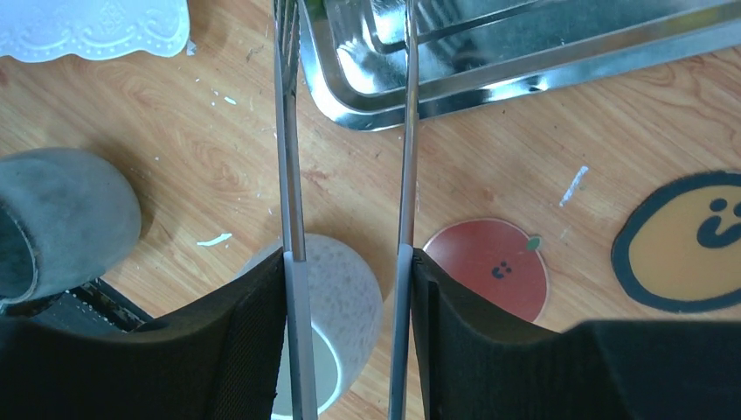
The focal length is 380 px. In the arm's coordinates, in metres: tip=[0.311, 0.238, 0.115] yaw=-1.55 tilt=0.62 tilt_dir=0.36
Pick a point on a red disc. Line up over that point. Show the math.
Red disc: at (477, 248)
Spot straight below the gripper: (394, 194)
Error right in the image ≈ 0.054 m
Error up in the image ≈ -0.032 m
Image right, in the arm's axes = (cos(yaw), sin(yaw)) = (cos(-1.55), sin(-1.55)) = (0.021, -1.000)
Image up, in the arm's axes = (-sin(yaw), cos(yaw)) = (1.000, 0.021)
Move = error right × image right + error up × image up = 0.054 × (0.021, -1.000) + (-0.032) × (1.000, 0.021) = (-0.031, -0.055) m
Goal = tip + move = (0.311, 0.238) + (-0.031, -0.055) = (0.280, 0.183) m
Length of the move = √((-0.031)² + (-0.055)²) = 0.063 m
Lined up already (within 0.02 m)? 0.063 ≥ 0.02, so no
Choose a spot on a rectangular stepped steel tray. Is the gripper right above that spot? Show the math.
Rectangular stepped steel tray: at (505, 48)
Spot straight below the gripper: (394, 194)
Error right in the image ≈ 0.060 m
Error up in the image ≈ 0.086 m
Image right, in the arm's axes = (cos(yaw), sin(yaw)) = (cos(-1.55), sin(-1.55)) = (0.021, -1.000)
Image up, in the arm's axes = (-sin(yaw), cos(yaw)) = (1.000, 0.021)
Move = error right × image right + error up × image up = 0.060 × (0.021, -1.000) + 0.086 × (1.000, 0.021) = (0.087, -0.058) m
Goal = tip + move = (0.311, 0.238) + (0.087, -0.058) = (0.398, 0.180) m
Length of the move = √(0.087² + (-0.058)²) = 0.105 m
Lined up (within 0.02 m)? 0.105 ≥ 0.02, so no
